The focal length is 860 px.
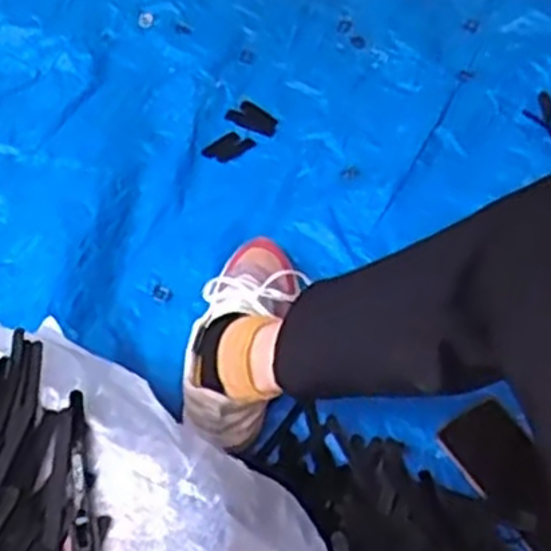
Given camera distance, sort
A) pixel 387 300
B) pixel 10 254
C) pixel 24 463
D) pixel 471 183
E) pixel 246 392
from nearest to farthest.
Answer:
pixel 24 463 → pixel 387 300 → pixel 246 392 → pixel 10 254 → pixel 471 183

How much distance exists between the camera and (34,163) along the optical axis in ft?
3.440

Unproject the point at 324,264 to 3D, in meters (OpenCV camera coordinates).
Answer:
(0.055, -0.013, 0.973)

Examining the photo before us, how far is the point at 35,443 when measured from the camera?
1.915 ft

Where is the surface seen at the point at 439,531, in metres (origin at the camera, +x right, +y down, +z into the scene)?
(0.131, 0.204, 0.710)

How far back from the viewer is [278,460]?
2.768ft

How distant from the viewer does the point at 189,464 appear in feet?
1.880

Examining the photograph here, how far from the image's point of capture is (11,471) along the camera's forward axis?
567 millimetres

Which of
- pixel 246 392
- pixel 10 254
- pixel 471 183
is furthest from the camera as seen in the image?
pixel 471 183

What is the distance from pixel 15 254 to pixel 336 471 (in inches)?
17.06

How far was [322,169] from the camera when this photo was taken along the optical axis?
107.1 centimetres

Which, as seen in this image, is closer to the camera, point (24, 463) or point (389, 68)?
point (24, 463)

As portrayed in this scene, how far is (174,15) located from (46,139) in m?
0.310

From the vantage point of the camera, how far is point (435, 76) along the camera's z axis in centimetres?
115.8

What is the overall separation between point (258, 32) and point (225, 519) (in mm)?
825

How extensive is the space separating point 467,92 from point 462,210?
0.191 meters

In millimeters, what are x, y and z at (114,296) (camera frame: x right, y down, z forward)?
(-179, 23, 951)

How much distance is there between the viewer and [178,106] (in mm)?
1115

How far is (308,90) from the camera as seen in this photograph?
45.38 inches

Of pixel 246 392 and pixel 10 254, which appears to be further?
pixel 10 254

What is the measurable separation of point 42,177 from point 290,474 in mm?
471

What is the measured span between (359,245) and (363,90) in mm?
273

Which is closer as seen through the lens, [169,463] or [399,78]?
[169,463]
